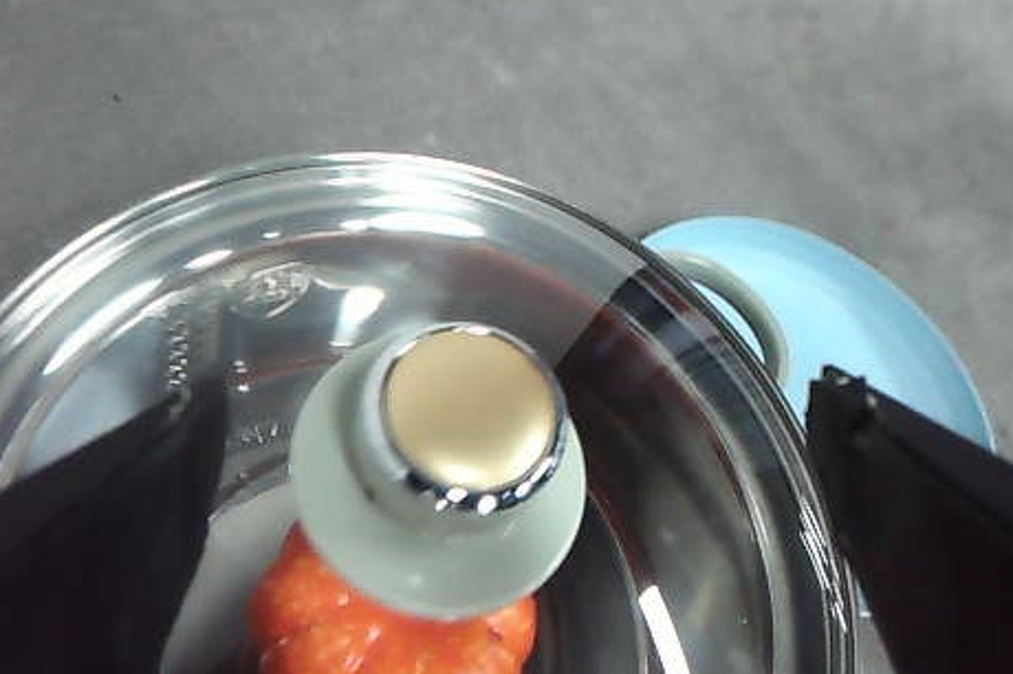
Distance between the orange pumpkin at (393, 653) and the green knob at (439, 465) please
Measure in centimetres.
7.1 cm.
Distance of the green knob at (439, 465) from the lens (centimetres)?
20.9 cm.
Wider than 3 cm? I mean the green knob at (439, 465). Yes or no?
Yes.
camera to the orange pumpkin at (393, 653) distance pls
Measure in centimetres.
24.9 cm.
